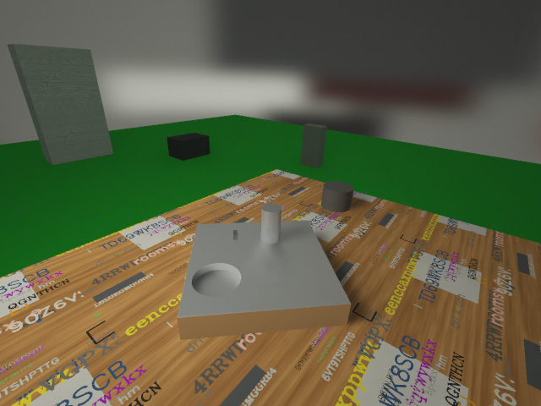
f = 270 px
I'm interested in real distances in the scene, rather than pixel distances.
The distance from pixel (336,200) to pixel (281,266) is 21.6 cm.
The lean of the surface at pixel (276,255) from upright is 90°.
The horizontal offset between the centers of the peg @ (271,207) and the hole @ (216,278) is 9.5 cm.
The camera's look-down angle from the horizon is 26°.
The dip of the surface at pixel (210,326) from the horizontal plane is 90°.
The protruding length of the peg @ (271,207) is 4.4 cm.
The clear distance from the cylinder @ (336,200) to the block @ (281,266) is 10.2 cm.
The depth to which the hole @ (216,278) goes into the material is 0.9 cm.
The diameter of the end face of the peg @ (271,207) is 2.4 cm.
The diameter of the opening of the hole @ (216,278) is 5.0 cm.
